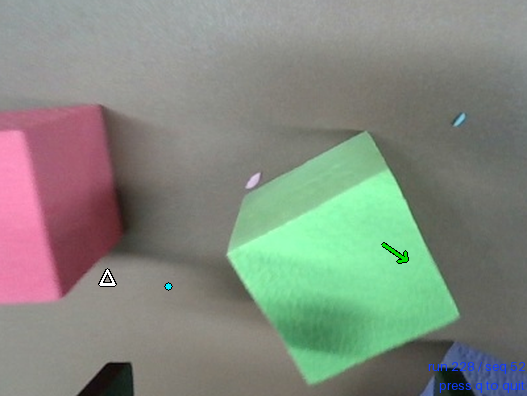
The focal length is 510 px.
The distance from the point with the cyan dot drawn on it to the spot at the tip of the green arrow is 120 millimeters.
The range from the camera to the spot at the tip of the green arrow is 165 millimeters.
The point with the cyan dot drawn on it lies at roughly 241 millimeters from the camera.
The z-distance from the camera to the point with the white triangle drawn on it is 242 millimeters.
